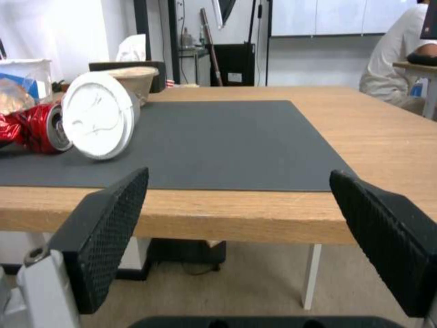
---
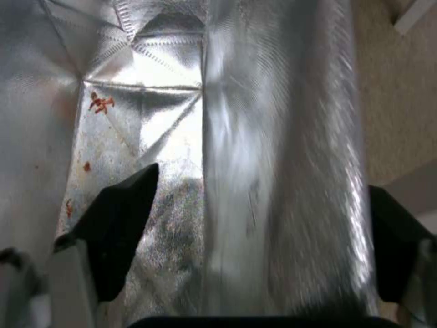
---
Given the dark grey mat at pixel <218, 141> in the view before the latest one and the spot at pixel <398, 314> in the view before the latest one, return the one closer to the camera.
The dark grey mat at pixel <218, 141> in the view before the latest one, it seems.
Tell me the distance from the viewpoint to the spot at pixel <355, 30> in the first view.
I'd say 223.3 cm.
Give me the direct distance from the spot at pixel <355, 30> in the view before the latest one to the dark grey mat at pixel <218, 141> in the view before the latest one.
Best guess: 256.8 cm.
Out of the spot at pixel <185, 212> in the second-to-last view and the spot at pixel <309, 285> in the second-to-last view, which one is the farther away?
The spot at pixel <309, 285> in the second-to-last view lies farther out.
